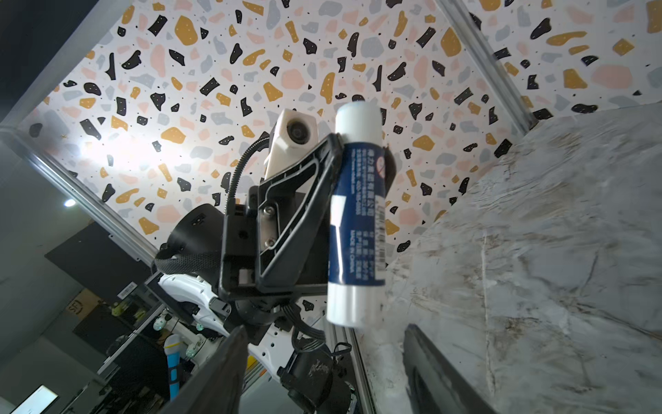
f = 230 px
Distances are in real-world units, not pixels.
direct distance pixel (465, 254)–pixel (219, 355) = 527 mm.
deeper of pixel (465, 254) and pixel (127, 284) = Pixel (127, 284).
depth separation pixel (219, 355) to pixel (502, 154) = 623 mm.
